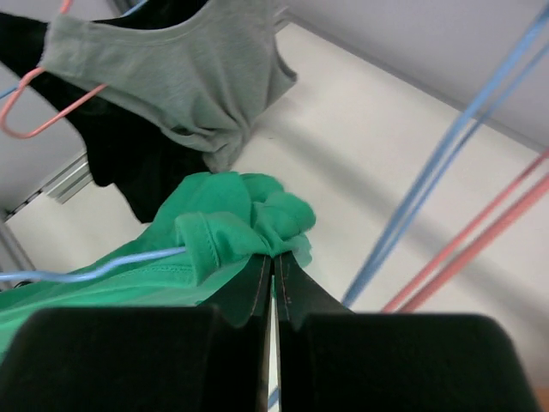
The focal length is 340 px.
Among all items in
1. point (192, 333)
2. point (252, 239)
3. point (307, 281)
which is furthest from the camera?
point (252, 239)

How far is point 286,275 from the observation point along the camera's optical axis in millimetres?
102

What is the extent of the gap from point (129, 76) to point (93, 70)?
0.037 metres

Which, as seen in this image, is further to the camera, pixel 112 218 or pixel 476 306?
pixel 112 218

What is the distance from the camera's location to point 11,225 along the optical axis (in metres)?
0.611

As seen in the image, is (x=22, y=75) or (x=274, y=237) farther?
(x=22, y=75)

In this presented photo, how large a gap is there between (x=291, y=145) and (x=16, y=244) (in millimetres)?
523

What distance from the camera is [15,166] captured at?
24.59 inches

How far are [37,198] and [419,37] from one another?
29.71 inches

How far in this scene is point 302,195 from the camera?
563 millimetres

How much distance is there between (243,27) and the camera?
1.259 feet

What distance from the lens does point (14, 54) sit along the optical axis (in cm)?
27.2

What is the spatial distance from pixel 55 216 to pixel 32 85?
37.4 cm

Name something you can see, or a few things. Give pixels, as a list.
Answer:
- hanger [94, 270]

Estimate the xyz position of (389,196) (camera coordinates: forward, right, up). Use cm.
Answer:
(54.3, 18.4, 2.2)

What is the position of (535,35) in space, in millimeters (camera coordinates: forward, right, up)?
(449, 352, 236)

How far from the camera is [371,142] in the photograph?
590 millimetres

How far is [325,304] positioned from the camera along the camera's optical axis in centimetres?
8.0
